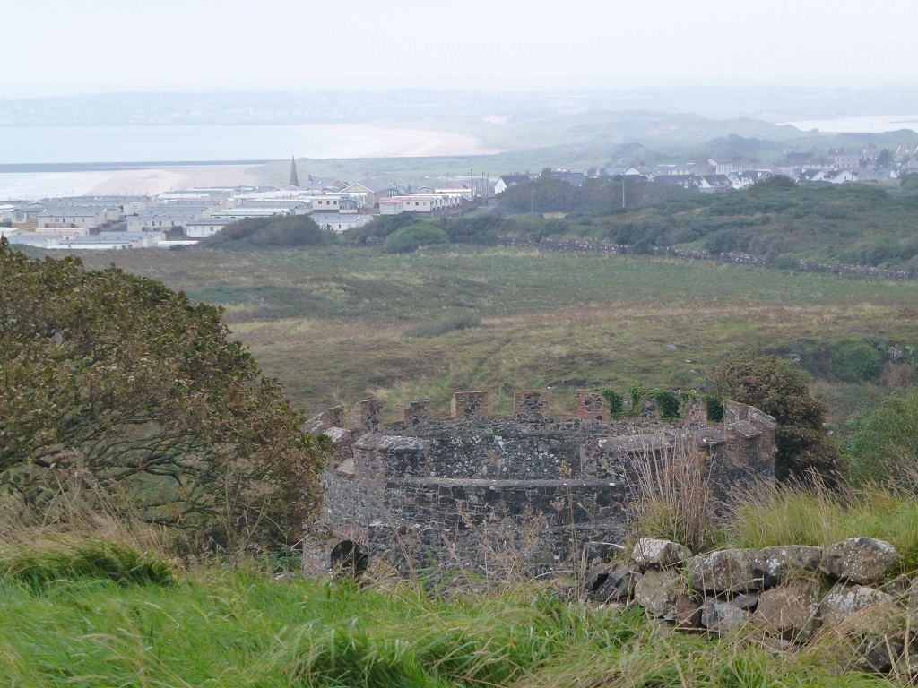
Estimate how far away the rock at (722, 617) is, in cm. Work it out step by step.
Endpoints: (701, 615), (749, 615)
True span ≈ 21.4 cm
Span in pixels = 749 - 701 = 48 px
Focal length ≈ 2750 px
Distance = focal length * true span / span in pixels = 2750 * 21.4 / 48 = 1226.0 cm
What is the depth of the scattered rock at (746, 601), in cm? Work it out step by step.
Endpoints: (733, 601), (758, 601)
True span ≈ 11.4 cm
Span in pixels = 758 - 733 = 25 px
Distance = focal length * true span / span in pixels = 2750 * 11.4 / 25 = 1254.0 cm
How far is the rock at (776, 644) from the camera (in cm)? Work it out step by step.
Endpoints: (759, 640), (793, 647)
True span ≈ 17.3 cm
Span in pixels = sqrt((793 - 759)^2 + (647 - 640)^2) = 35 px
Distance = focal length * true span / span in pixels = 2750 * 17.3 / 35 = 1359.3 cm
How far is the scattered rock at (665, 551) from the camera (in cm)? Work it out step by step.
Endpoints: (633, 547), (692, 555)
True span ≈ 27.3 cm
Span in pixels = sqrt((692 - 633)^2 + (555 - 547)^2) = 60 px
Distance = focal length * true span / span in pixels = 2750 * 27.3 / 60 = 1251.2 cm
